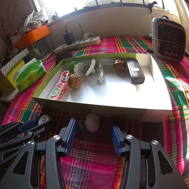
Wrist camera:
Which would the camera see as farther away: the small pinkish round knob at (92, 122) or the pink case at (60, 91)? The pink case is the farther one.
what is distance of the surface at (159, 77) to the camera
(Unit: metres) The surface at (159, 77) sits about 0.123 metres away.
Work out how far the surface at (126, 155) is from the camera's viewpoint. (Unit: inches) 2.5 inches from the camera.
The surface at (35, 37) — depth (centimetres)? About 35.8 centimetres from the camera.
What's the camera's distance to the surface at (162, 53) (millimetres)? The depth is 186 millimetres.
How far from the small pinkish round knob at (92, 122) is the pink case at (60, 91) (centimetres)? Somewhere around 9.9 centimetres.
